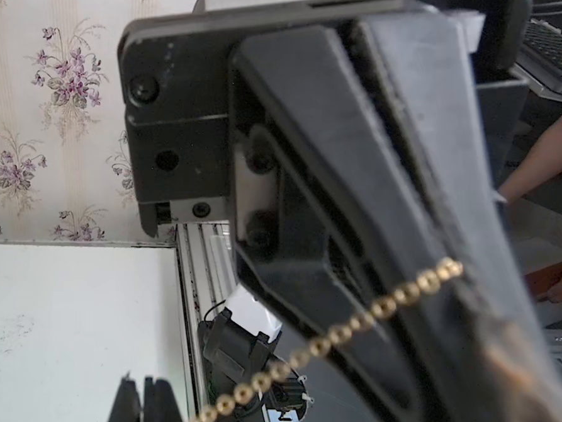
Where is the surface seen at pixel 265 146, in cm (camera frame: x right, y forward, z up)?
(-0.4, 9.9, 1.4)

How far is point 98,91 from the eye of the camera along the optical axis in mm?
632

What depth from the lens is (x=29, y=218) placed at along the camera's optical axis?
2.406 ft

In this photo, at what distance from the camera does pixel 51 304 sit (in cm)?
62.4

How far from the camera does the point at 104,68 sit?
0.61 meters

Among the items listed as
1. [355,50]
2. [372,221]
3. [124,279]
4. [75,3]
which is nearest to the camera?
[372,221]

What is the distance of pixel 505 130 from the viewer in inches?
5.05

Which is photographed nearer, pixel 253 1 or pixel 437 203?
pixel 437 203

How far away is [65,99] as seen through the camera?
2.038 ft

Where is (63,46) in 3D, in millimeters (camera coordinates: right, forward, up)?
(-330, 572, 236)

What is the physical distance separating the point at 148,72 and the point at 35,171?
71.4cm

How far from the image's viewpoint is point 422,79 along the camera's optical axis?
0.289ft

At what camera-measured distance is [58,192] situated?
0.72 m

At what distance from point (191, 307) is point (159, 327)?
64mm

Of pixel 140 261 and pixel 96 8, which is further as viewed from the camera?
pixel 140 261

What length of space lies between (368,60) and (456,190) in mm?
30

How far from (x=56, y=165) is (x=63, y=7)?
268mm
